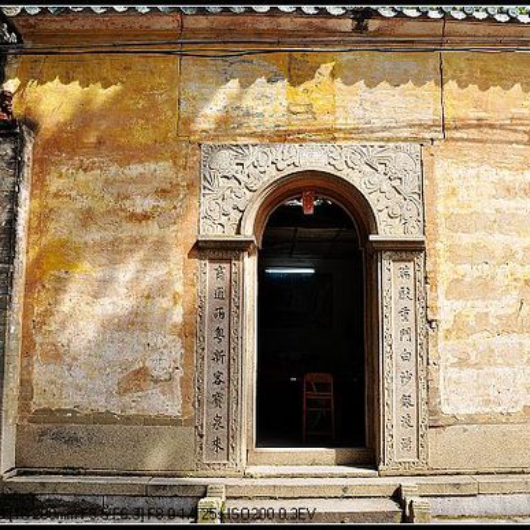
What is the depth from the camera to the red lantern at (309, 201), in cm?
793.4
